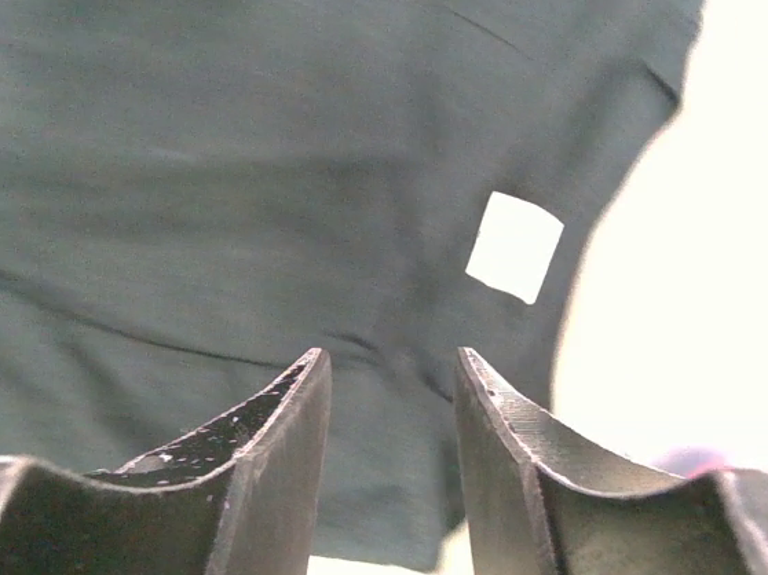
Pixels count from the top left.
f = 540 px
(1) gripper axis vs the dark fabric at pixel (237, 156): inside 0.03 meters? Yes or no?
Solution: no
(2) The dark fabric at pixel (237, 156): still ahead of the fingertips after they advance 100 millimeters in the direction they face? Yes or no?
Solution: no
